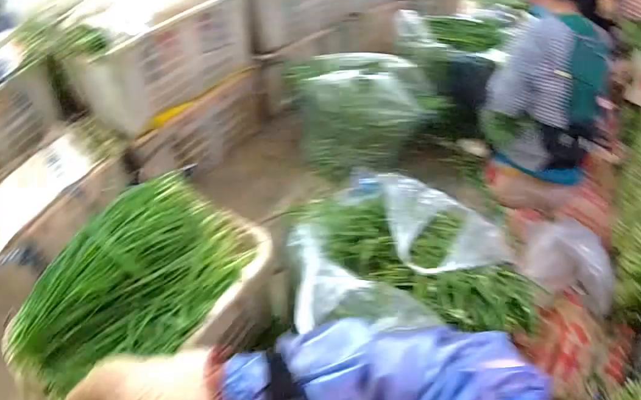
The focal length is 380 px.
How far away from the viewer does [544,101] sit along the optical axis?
106.7 cm

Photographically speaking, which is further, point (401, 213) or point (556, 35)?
point (556, 35)

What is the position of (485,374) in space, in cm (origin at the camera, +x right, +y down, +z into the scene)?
(10.8, 11.3, 20.8)

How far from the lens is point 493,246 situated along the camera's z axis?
81.2 cm

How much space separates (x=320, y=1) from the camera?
169.8 cm

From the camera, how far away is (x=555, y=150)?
1.140m

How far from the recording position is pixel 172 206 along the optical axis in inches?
32.86

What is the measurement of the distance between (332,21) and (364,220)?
1.311 metres

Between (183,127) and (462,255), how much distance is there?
116.0 centimetres

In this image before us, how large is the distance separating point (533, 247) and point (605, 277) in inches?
11.84

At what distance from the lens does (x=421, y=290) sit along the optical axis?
73.9cm

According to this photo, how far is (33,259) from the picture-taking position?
986mm

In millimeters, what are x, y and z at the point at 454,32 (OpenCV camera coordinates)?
(621, -803, 1566)

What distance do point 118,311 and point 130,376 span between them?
1.890ft

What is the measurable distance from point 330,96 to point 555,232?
95.8 centimetres

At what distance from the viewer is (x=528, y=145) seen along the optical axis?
117.6cm

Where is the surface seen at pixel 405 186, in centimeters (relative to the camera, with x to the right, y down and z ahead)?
(19.8, -3.3, 86.5)

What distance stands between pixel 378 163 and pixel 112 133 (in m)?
1.106

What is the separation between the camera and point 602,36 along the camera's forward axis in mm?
998
